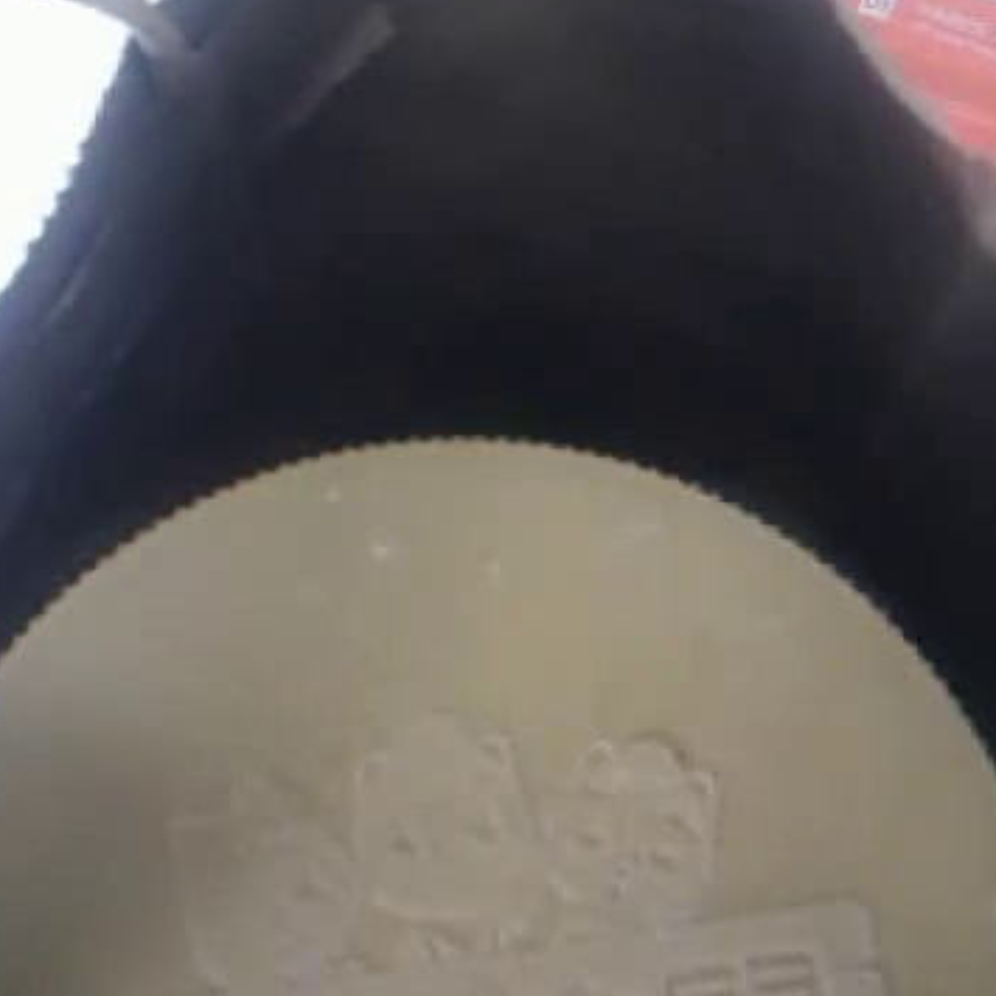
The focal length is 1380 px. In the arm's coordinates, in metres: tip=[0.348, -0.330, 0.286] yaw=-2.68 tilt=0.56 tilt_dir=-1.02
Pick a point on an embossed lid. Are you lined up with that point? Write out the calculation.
Embossed lid: pixel (455, 916)
Going straight down, the gripper lands at: (470, 943)
Offset right in the image ≈ 0.000 m
Offset up in the image ≈ 0.004 m
Image right, in the arm's axes = (cos(yaw), sin(yaw)) = (cos(-2.68), sin(-2.68)) = (-0.895, -0.445)
Image up, in the arm's axes = (-sin(yaw), cos(yaw)) = (0.445, -0.895)
Move = offset right × image right + offset up × image up = 0.000 × (-0.895, -0.445) + 0.004 × (0.445, -0.895) = (0.002, -0.004) m
Goal = tip + move = (0.348, -0.330) + (0.002, -0.004) = (0.350, -0.334) m
Distance to move = √(0.002² + (-0.004)²) = 0.004 m
Lined up (within 0.02 m)? 0.004 < 0.02, so yes
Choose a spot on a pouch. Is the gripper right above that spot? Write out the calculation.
Pouch: pixel (986, 51)
Going straight down, the gripper lands at: (470, 943)
Offset right in the image ≈ 0.139 m
Offset up in the image ≈ 0.234 m
Image right, in the arm's axes = (cos(yaw), sin(yaw)) = (cos(-2.68), sin(-2.68)) = (-0.895, -0.445)
Image up, in the arm's axes = (-sin(yaw), cos(yaw)) = (0.445, -0.895)
Move = offset right × image right + offset up × image up = 0.139 × (-0.895, -0.445) + 0.234 × (0.445, -0.895) = (-0.020, -0.271) m
Goal = tip + move = (0.348, -0.330) + (-0.020, -0.271) = (0.328, -0.601) m
Distance to move = √((-0.020)² + (-0.271)²) = 0.272 m
Lined up (within 0.02 m)? 0.272 ≥ 0.02, so no
